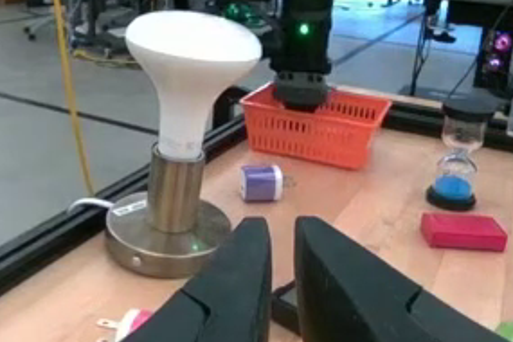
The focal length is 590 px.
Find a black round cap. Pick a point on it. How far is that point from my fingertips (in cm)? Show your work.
Where the fingertips would meet: pixel (278, 237), depth ≈ 11.0 cm
Black round cap: pixel (468, 108), depth ≈ 52.3 cm
Ahead = object depth - fingertip depth = 52.3 - 11.0 = 41.3 cm
Right of the fingertips ≈ 21.0 cm
Down from the fingertips ≈ -4.3 cm
Straight-line distance = √(ahead² + right² + down²) = √(41.3² + 21.0² + (-4.3)²) = 46.5 cm
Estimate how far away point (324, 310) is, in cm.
8.4
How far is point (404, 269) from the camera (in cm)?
44.6
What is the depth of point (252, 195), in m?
0.535
